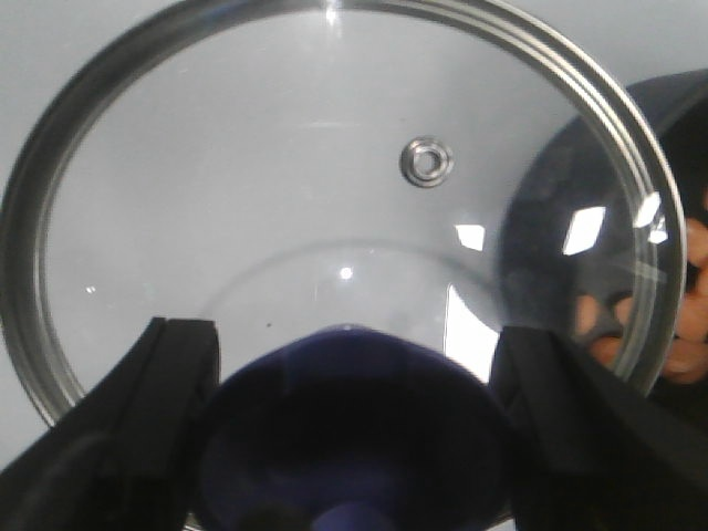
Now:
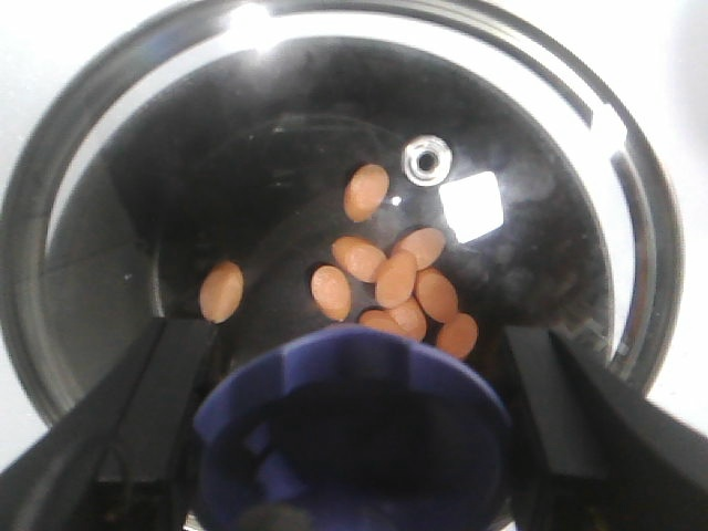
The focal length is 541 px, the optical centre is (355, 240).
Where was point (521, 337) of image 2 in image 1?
on the gripper
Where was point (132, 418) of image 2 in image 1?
on the gripper
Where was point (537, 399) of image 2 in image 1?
on the gripper
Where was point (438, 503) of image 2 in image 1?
moved
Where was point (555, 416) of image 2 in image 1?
on the gripper
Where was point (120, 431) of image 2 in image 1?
on the gripper
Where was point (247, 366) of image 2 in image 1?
on the gripper
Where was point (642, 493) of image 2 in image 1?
on the gripper
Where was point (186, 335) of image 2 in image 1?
on the gripper
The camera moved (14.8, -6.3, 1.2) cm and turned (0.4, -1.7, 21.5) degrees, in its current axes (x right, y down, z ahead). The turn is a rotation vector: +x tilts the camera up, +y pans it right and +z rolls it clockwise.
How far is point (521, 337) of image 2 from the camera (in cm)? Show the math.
In image 1: it moves with the camera, so can't triangulate
Estimated depth: about 10.1 cm
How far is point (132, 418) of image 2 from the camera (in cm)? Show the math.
In image 1: it moves with the camera, so can't triangulate
Estimated depth: about 8.0 cm
